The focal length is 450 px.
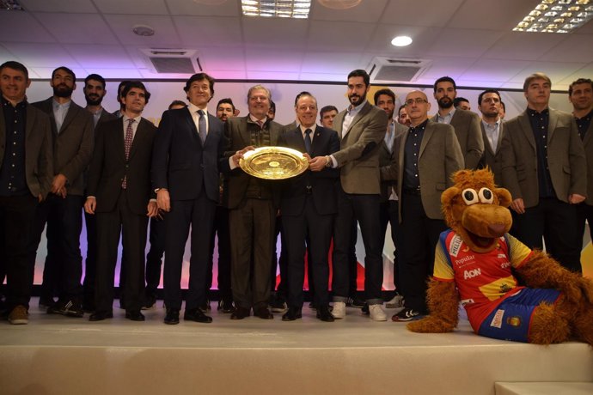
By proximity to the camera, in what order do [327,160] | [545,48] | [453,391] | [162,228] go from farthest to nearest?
1. [545,48]
2. [162,228]
3. [327,160]
4. [453,391]

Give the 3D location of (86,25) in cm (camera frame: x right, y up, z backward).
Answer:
(-237, 194, -507)

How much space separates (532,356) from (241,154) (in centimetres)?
195

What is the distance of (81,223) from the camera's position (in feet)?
11.1

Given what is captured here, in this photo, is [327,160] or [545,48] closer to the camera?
[327,160]

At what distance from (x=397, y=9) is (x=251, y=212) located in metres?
2.98

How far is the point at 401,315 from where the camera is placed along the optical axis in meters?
3.02

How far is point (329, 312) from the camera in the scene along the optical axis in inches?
123

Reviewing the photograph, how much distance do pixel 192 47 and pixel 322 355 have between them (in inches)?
181

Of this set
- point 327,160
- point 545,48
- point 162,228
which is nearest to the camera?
point 327,160

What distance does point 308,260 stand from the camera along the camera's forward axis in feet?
13.0

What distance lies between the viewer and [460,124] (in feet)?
12.2

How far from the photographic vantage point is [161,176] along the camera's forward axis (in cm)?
297

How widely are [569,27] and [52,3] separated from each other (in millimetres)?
5702

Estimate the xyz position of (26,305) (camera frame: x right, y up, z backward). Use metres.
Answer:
(-1.74, -0.69, -2.89)

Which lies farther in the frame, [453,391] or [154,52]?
[154,52]

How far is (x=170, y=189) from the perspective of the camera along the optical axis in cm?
299

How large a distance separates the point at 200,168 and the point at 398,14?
308 centimetres

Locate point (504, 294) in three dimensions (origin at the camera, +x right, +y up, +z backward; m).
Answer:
(1.08, -0.51, -2.33)

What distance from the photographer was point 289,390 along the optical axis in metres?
1.97

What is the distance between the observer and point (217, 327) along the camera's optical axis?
2664 mm

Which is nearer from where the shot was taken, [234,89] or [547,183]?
[547,183]

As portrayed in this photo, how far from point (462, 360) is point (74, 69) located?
20.3 ft
